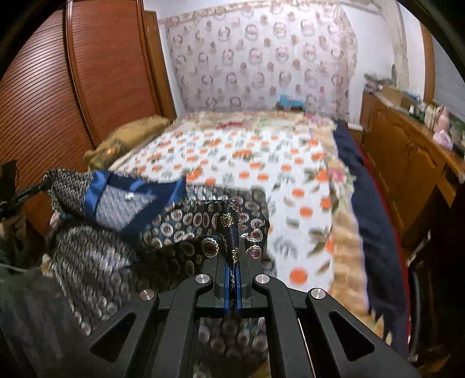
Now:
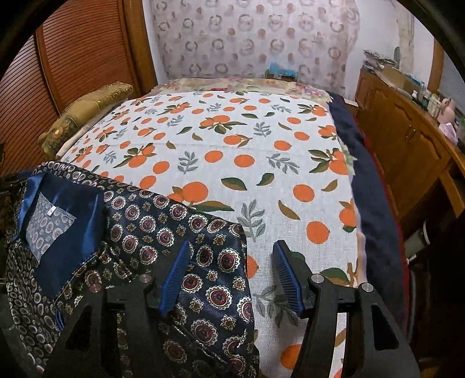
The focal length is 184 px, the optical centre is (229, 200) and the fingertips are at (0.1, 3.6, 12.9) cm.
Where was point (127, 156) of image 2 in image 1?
[182, 175]
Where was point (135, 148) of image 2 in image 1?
[187, 170]
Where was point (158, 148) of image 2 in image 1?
[205, 170]
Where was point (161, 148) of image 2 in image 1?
[207, 170]
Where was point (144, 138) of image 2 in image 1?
[193, 163]
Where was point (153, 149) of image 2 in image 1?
[202, 171]
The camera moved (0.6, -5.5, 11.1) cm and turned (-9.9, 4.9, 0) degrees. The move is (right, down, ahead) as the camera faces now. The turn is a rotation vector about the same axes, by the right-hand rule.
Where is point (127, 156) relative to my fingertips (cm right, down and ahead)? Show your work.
Match in image 1: (182, 175)
Lens distortion: too large to triangulate
Depth ≈ 22.1 cm
Right of the camera ≈ -14.1 cm
Down from the camera ≈ -6.0 cm
Offset = (right, down, depth) - fingertips = (-14.1, -6.0, 22.1) - (0.1, 3.6, 12.9) = (-14.2, -9.6, 9.2) cm
Would closing now pinch that exact spot? no
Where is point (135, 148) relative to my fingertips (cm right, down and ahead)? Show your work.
Match in image 1: (187, 170)
Lens distortion: too large to triangulate
Depth ≈ 23.2 cm
Right of the camera ≈ -13.5 cm
Down from the camera ≈ -7.5 cm
Offset = (right, down, depth) - fingertips = (-13.5, -7.5, 23.2) - (0.1, 3.6, 12.9) = (-13.6, -11.1, 10.3) cm
Would closing now pinch that exact spot? no
